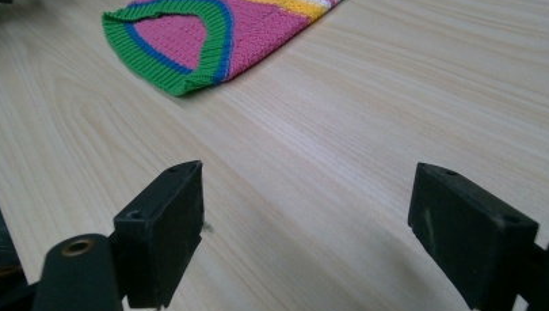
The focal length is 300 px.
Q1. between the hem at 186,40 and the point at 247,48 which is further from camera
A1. I think the hem at 186,40.

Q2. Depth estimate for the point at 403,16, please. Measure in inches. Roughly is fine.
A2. Roughly 7 in from the viewpoint.

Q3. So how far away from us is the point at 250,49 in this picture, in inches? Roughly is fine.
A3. About 7 in.

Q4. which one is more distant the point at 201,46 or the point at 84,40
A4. The point at 84,40 is farther.

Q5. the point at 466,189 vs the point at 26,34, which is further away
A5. The point at 26,34 is the more distant one.

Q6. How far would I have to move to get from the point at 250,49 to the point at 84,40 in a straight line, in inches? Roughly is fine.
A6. About 7 in, straight-line.

